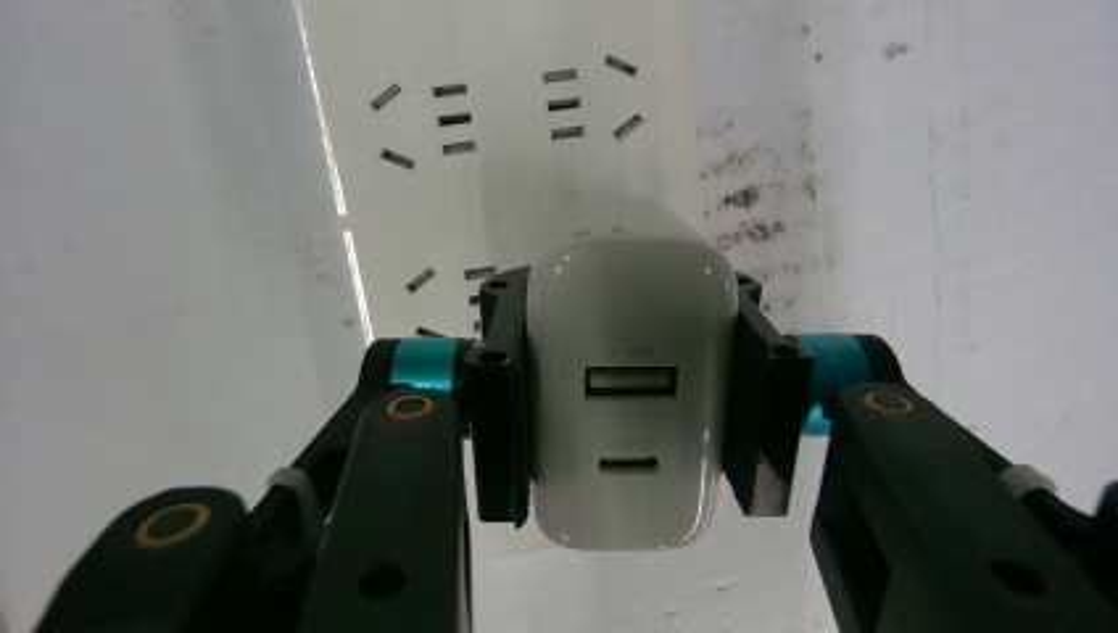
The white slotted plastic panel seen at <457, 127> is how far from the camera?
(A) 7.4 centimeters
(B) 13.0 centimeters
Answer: B
